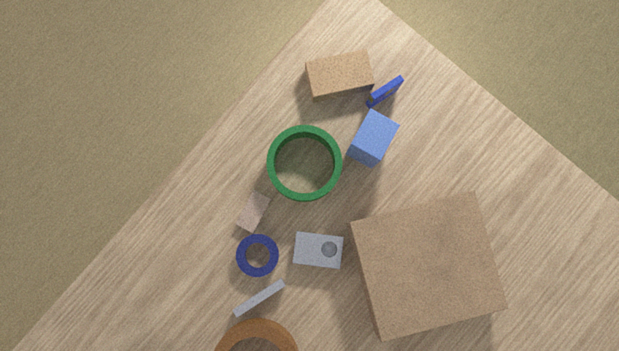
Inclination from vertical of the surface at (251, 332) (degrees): 90
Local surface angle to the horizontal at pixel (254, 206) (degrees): 0
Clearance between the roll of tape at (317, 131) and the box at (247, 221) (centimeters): 1.3
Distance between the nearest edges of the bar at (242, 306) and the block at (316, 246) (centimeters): 2.4
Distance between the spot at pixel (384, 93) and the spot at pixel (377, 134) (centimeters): 6.8
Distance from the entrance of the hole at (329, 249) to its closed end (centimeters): 1.8
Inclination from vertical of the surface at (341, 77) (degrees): 90
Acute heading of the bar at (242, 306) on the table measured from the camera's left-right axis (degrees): 33
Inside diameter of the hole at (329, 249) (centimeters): 2.0
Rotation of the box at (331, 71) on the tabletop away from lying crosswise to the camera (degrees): 13
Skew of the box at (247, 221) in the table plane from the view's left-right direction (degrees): 62
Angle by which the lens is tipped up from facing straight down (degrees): 5
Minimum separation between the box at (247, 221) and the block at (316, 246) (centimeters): 4.8
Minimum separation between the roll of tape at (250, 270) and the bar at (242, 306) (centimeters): 1.3
